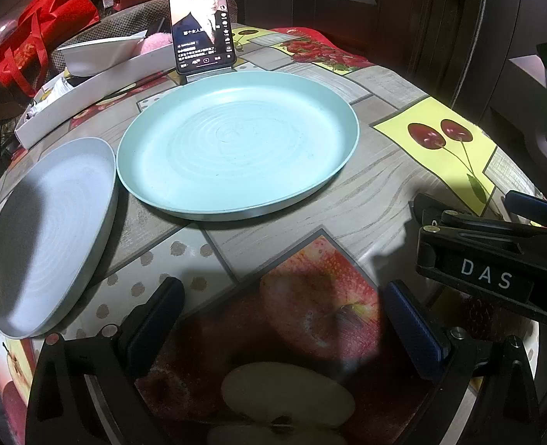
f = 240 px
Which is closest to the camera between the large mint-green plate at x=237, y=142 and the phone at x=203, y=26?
The large mint-green plate
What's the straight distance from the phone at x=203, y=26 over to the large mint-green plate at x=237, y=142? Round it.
19 cm
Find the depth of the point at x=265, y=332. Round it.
10 cm
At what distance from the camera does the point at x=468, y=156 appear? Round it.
16 cm
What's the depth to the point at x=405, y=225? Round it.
13 cm
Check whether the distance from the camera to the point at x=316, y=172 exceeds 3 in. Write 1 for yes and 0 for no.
1
